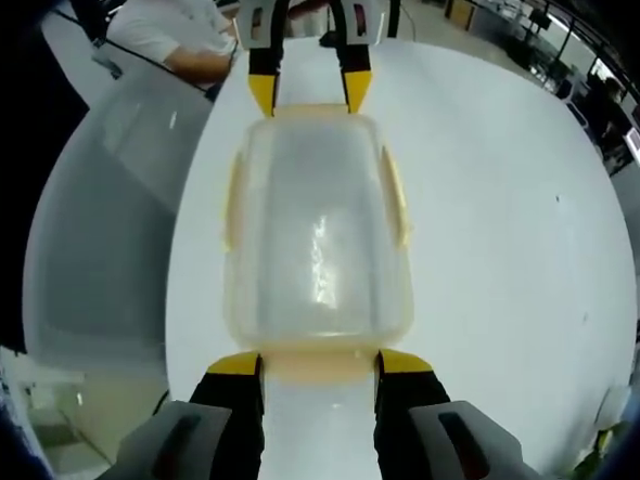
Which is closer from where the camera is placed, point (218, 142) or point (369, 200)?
point (369, 200)

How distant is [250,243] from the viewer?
7.63 inches

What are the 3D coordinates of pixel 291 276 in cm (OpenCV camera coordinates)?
(-2.3, 2.9, 18.1)

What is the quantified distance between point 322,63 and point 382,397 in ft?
1.616

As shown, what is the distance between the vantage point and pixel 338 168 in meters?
0.214

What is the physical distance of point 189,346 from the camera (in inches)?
7.94

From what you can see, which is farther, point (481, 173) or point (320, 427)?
point (481, 173)

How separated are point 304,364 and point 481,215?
0.838ft

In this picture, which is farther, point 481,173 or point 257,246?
point 481,173

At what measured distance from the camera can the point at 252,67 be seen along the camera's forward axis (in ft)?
0.449

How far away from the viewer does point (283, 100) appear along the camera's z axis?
0.311 metres

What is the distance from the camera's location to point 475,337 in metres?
0.185

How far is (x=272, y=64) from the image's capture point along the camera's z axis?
0.135 meters

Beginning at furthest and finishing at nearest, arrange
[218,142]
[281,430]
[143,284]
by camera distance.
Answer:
1. [218,142]
2. [143,284]
3. [281,430]

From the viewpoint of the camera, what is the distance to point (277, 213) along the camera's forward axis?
201mm

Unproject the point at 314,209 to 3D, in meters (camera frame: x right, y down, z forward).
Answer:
(-0.005, -0.027, 0.200)

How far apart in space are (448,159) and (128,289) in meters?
0.430

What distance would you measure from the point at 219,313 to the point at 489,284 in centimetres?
29.4

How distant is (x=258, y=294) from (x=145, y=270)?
0.575 ft

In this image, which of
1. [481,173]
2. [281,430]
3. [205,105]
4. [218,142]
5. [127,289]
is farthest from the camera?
[205,105]

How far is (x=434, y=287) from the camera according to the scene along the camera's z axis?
0.207 m

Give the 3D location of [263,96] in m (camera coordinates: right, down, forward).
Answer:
(-0.046, -0.118, 0.158)
